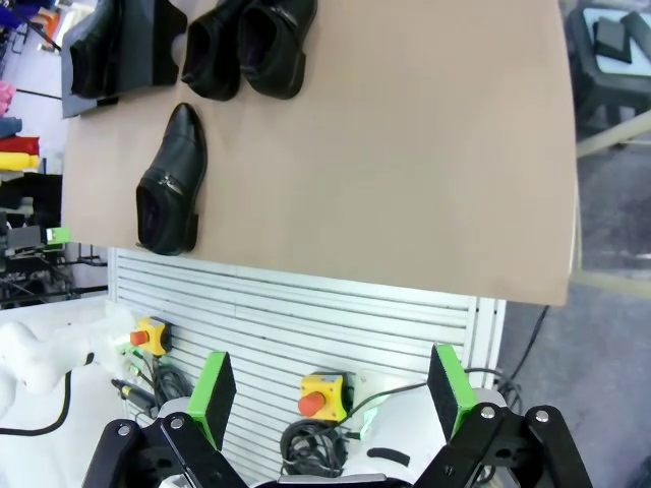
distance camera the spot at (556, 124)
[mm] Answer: 375
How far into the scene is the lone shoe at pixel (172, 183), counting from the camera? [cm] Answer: 56.8
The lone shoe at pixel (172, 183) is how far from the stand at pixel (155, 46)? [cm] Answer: 28.6
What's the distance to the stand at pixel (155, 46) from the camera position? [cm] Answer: 57.3
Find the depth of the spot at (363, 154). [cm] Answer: 49.2
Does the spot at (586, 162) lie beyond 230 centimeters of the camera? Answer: no
